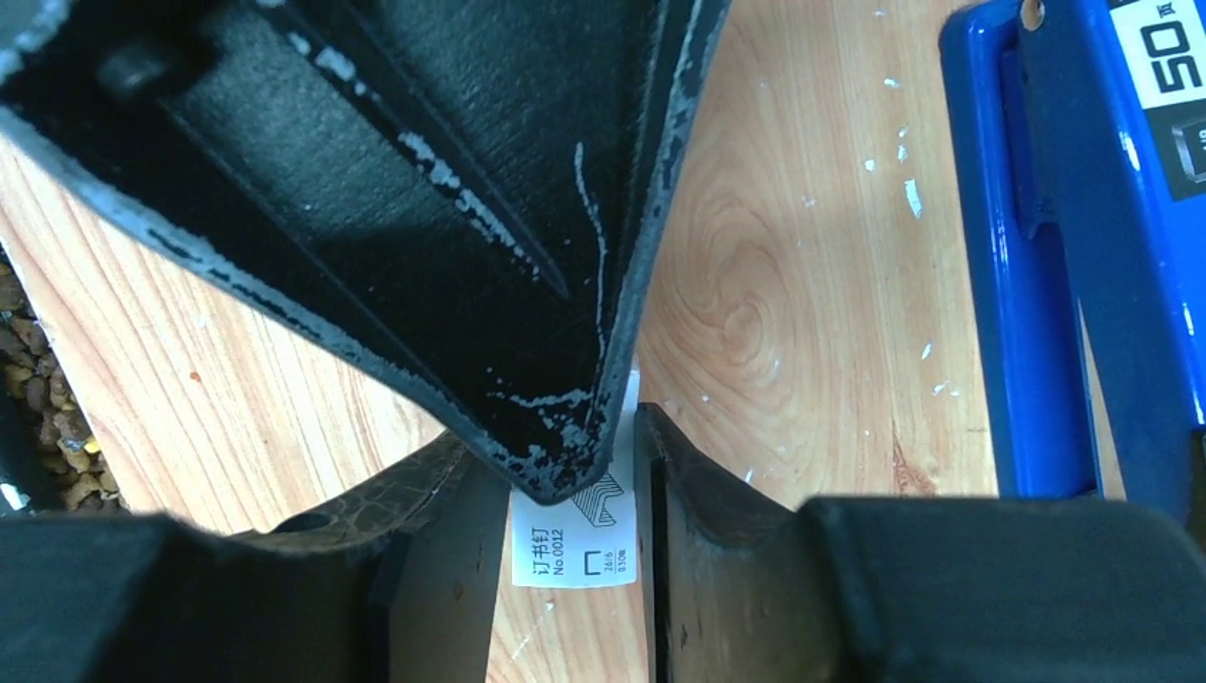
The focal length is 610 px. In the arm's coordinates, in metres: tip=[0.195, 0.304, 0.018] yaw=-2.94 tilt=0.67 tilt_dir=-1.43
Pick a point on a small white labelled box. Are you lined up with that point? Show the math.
Small white labelled box: pixel (573, 534)
Going straight down, the gripper lands at: (572, 406)
Offset right in the picture ≈ 0.000 m
Offset up in the picture ≈ -0.026 m
Picture right, in the arm's axes = (cos(yaw), sin(yaw)) = (cos(-2.94), sin(-2.94)) = (-0.980, -0.200)
Picture up, in the arm's axes = (-sin(yaw), cos(yaw)) = (0.200, -0.980)
Move = offset right · picture right + offset up · picture up = 0.000 · (-0.980, -0.200) + (-0.026) · (0.200, -0.980) = (-0.005, 0.025) m
New position = tip + move = (0.195, 0.304) + (-0.005, 0.025) = (0.190, 0.329) m
Length of the move = √((-0.005)² + 0.025²) = 0.025 m
Lined up (within 0.02 m)? 0.025 ≥ 0.02, so no
